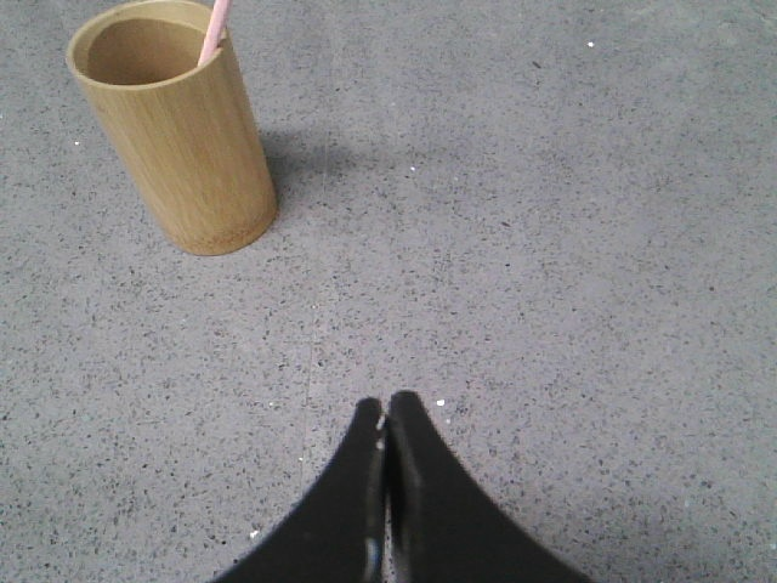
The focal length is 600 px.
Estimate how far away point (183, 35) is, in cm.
33.3
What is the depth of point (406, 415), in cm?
10.3
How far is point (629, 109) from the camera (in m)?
0.45
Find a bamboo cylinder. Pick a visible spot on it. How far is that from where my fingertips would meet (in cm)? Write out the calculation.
Where the fingertips would meet: at (399, 441), depth ≈ 11.7 cm
Bamboo cylinder: at (176, 118), depth ≈ 29.4 cm
Ahead = object depth − fingertip depth = 29.4 − 11.7 = 17.7 cm
Right of the fingertips ≈ -10.5 cm
Down from the fingertips ≈ -11.0 cm
Total distance = √(ahead² + right² + down²) = √(17.7² + (-10.5)² + (-11.0)²) = 23.3 cm
